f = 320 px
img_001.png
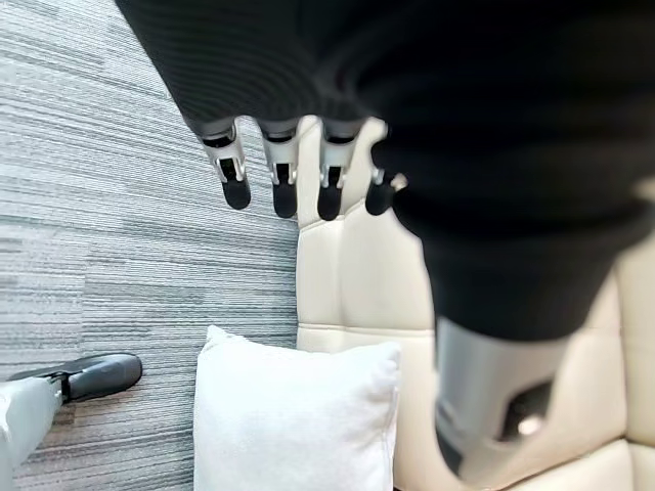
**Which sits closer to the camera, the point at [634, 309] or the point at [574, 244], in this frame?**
point at [574, 244]

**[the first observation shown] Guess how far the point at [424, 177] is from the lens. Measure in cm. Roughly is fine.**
6

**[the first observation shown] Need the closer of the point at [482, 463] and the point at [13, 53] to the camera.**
point at [482, 463]

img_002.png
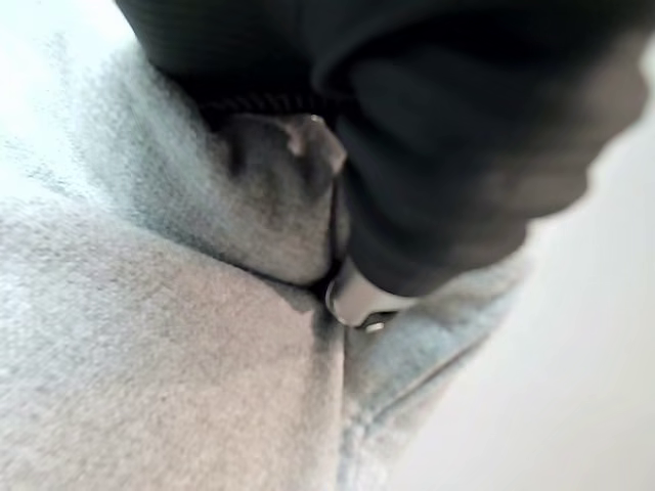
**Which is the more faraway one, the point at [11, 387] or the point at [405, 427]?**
point at [405, 427]

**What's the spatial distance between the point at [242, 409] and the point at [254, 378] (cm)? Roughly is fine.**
1

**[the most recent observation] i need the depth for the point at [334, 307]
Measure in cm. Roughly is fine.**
10

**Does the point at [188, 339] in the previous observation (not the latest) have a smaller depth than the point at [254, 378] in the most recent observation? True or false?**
False.

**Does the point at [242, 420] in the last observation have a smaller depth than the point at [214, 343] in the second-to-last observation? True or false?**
True.

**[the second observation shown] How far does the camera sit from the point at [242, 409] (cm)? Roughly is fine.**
10

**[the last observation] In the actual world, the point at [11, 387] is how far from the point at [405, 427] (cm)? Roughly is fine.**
11

